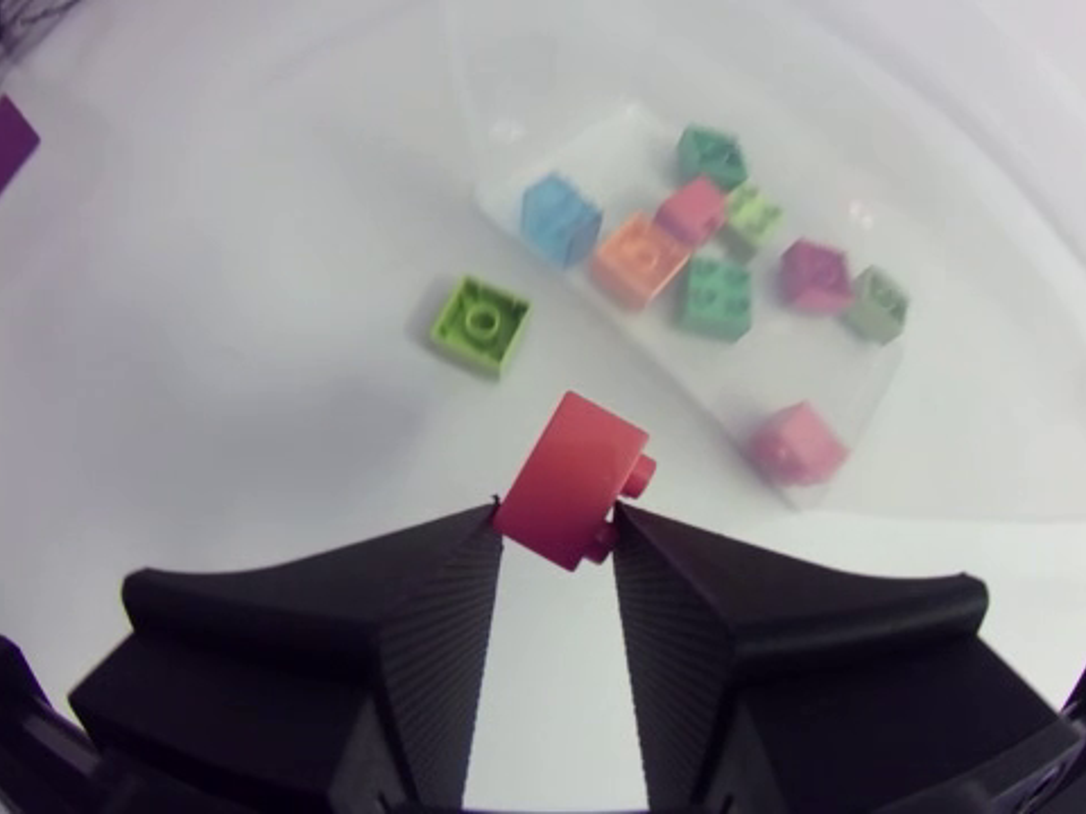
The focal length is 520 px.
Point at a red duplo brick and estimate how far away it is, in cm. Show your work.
Position in the image: (578, 473)
Endpoints: (539, 553), (617, 416)
Size in the image = √((617 - 539)² + (553 - 416)²) = 158 px
Actual size ≈ 3.2 cm
Depth = focal length × actual size / size in the image = 520 × 3.2 / 158 = 10.5 cm
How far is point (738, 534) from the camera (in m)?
0.211
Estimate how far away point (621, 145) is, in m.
0.272
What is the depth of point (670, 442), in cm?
22.0
